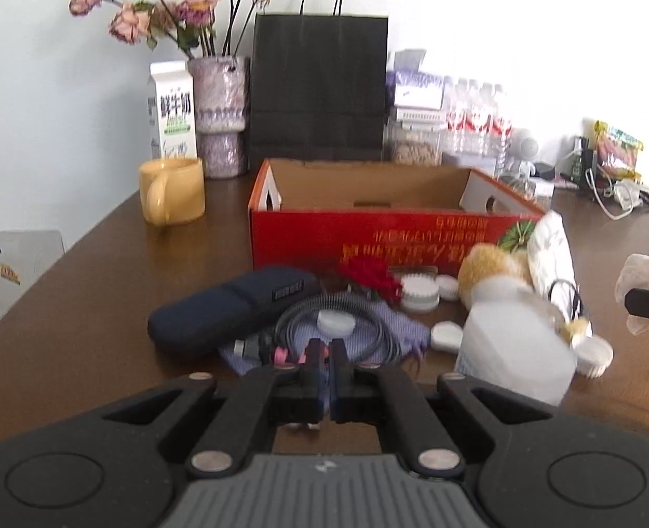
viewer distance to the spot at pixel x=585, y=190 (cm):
79.1
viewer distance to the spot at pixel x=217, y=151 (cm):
71.2
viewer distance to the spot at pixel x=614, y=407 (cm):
21.7
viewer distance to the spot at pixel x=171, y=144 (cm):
63.5
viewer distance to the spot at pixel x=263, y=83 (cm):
66.0
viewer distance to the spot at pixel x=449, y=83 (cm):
74.3
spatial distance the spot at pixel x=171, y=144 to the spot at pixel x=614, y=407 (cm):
72.4
